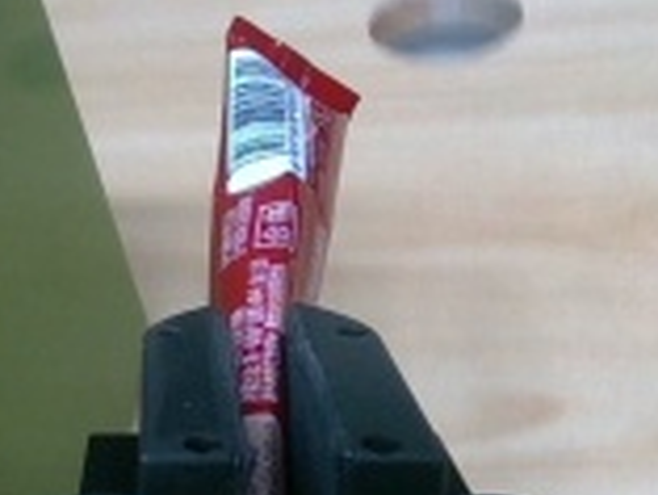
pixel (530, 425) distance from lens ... 20.1 cm
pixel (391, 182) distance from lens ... 26.7 cm
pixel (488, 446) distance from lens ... 19.8 cm
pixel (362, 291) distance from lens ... 23.6 cm
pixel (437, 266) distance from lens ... 24.0 cm
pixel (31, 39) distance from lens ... 16.3 cm
